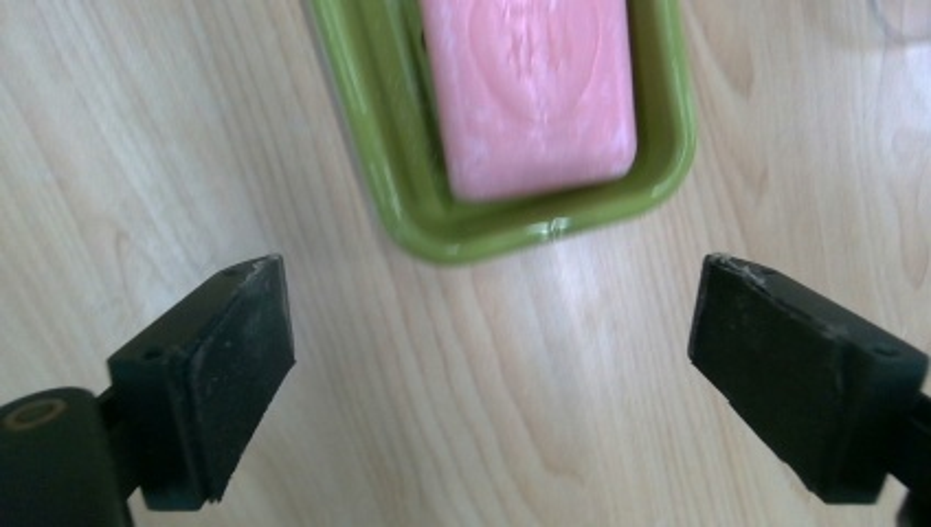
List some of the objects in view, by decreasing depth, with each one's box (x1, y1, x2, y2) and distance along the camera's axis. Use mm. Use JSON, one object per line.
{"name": "green soap dish", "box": [307, 0, 696, 264], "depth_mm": 129}
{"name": "pink soap bar", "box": [419, 0, 637, 202], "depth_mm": 116}

